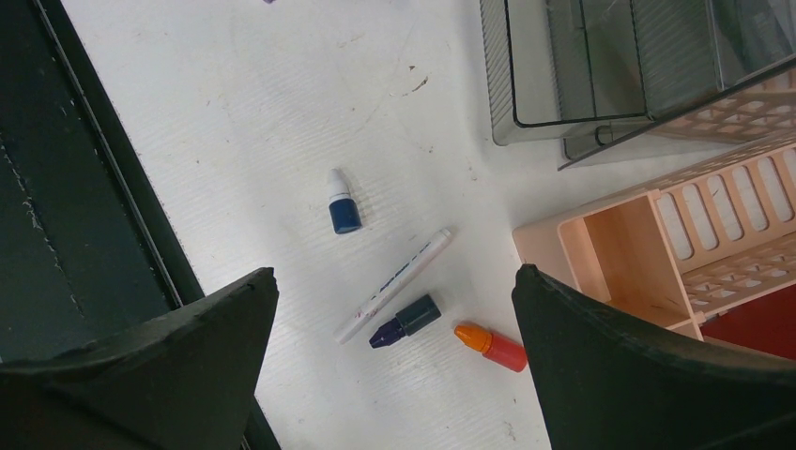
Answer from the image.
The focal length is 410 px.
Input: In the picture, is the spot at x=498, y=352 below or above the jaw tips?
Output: below
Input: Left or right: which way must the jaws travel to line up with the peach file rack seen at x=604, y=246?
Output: right
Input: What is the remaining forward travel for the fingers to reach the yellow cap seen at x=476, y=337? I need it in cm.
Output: 5.2 cm
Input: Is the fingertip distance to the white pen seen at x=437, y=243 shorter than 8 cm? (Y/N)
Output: N
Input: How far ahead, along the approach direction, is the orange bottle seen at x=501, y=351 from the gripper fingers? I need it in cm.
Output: 4.3 cm
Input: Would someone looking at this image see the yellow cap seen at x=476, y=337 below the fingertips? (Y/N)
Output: Y
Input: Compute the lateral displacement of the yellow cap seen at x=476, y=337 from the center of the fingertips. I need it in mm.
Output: 61 mm to the right
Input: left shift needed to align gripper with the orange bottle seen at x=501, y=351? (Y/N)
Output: N
